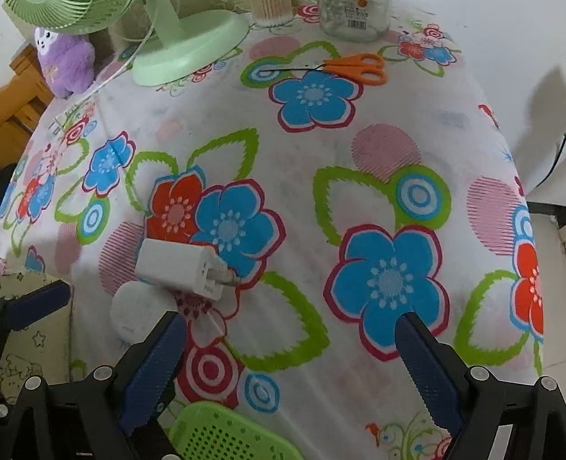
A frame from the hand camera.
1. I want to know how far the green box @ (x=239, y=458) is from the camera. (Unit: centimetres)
Measured from the camera, the green box @ (x=239, y=458) is 12.5 centimetres away.
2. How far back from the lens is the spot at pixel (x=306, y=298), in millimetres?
The camera sees the spot at pixel (x=306, y=298) at a depth of 165 millimetres.
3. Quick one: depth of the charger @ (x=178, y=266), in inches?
In this image, the depth of the charger @ (x=178, y=266) is roughly 5.8 inches.
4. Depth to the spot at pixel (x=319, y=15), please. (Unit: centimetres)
In camera coordinates, the spot at pixel (x=319, y=15) has a depth of 25.2 centimetres.
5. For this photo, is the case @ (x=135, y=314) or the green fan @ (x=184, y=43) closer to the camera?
Of the case @ (x=135, y=314) and the green fan @ (x=184, y=43), nearest the camera position is the case.
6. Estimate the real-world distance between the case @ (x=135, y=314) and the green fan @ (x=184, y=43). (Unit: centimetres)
A straight line from the case @ (x=135, y=314) to the green fan @ (x=184, y=43) would be 31.9 centimetres long.
